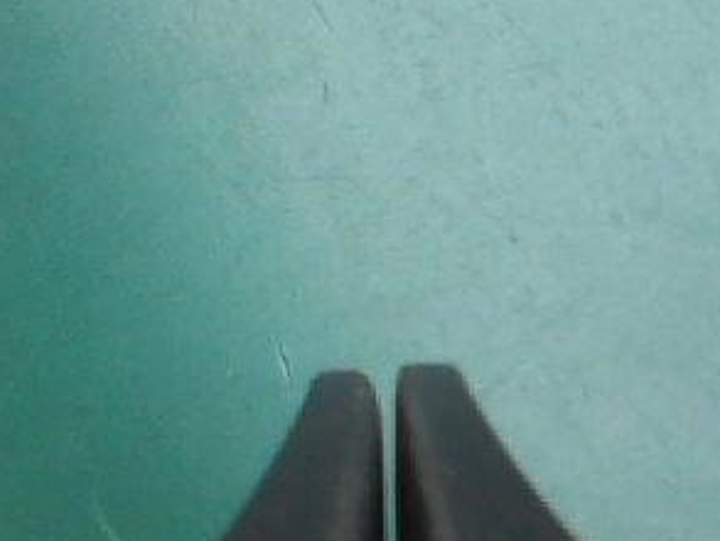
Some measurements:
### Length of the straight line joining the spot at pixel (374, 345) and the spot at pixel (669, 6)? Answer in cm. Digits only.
11.4

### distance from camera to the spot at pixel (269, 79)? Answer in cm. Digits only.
30.6

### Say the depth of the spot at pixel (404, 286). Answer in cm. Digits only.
29.3

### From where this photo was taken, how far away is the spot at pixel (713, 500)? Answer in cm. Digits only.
27.8

